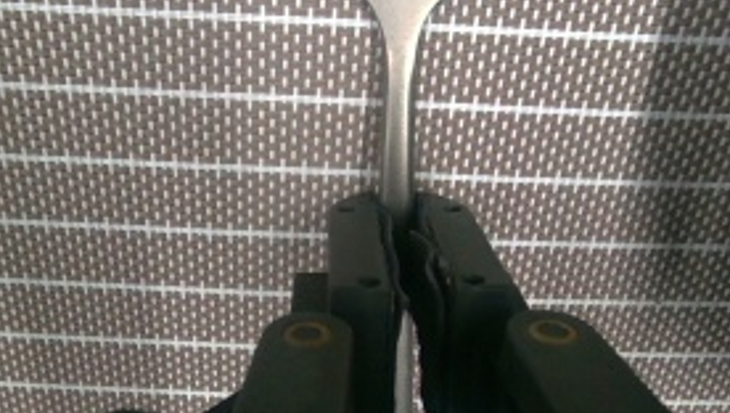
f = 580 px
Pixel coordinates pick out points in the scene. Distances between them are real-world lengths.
Operator: What's the straight distance from the spot at pixel (x=178, y=266) over to the spot at pixel (x=263, y=250)?
Robot: 1.7 centimeters
Operator: Find the depth of the spot at pixel (x=501, y=287).
Robot: 7.3 centimeters
Operator: If you measured straight from the spot at pixel (x=384, y=236) to the spot at pixel (x=501, y=287) with a ruler, what would you get?
Robot: 1.8 centimeters
Operator: What's the range from the camera to the spot at pixel (x=178, y=266)?
Robot: 10.9 centimeters
Operator: By how much does the camera's distance to the spot at pixel (x=268, y=276) exceed its distance to the spot at pixel (x=384, y=236)?
Robot: 2.9 centimeters
Operator: Estimate how far from the lens the spot at pixel (x=450, y=395) is.
Robot: 7.9 centimeters
